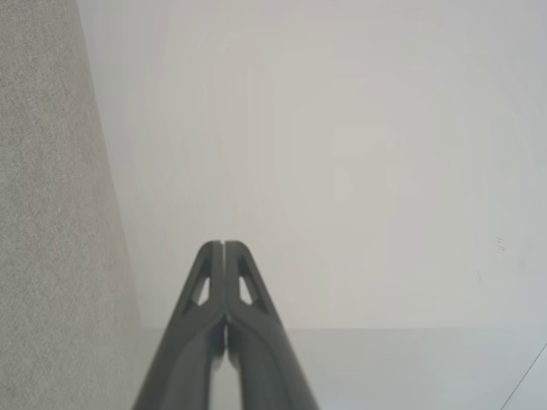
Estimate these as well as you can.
[request] So how far away from us is the spot at pixel 47,127 in this picture?
[reply] about 0.258m
[request] Please report the distance between the lens and the spot at pixel 80,242.
[reply] about 0.315m
[request] Can you measure the spot at pixel 47,127 to the spot at pixel 107,257?
[reply] about 0.170m
[request] Depth of the spot at pixel 107,257 minus depth of the spot at pixel 21,184?
[reply] about 0.165m
[request] So how far is the spot at pixel 80,242 from the spot at pixel 39,367?
[reply] about 0.101m
